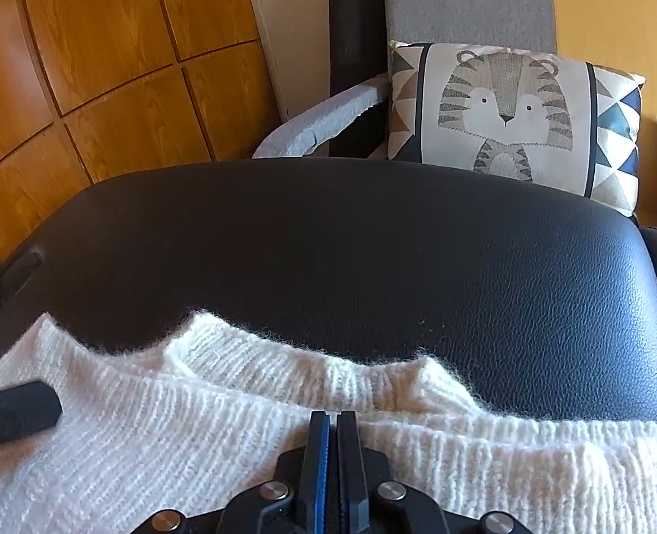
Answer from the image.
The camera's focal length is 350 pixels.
camera range to the spot at (501, 403)	12.1 cm
the spot at (437, 250)-the spot at (242, 206) closer to camera	the spot at (437, 250)
sensor-to-spot at (165, 102) distance	80.9 cm
viewer distance to the spot at (610, 336)	13.1 cm
